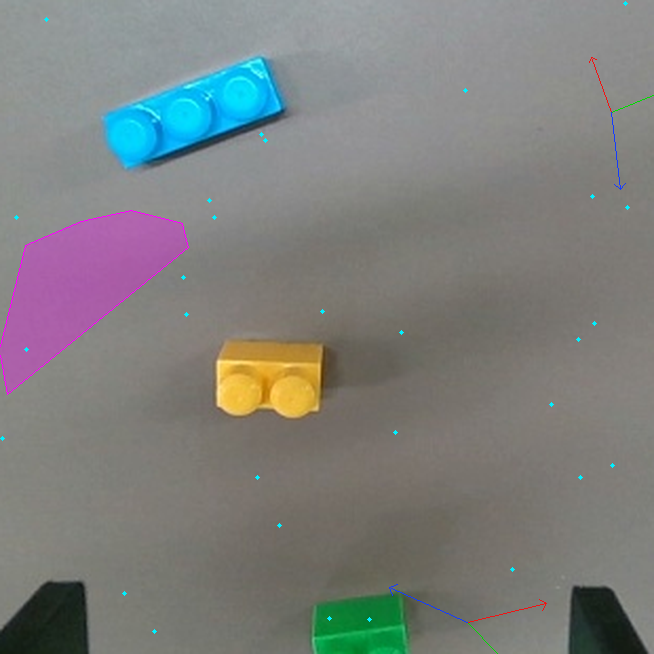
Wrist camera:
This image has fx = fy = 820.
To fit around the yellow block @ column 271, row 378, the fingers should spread forty-three millimetres.
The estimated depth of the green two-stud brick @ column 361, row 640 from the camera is five hundred thirty-nine millimetres.
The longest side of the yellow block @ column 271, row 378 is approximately sixty-three millimetres.
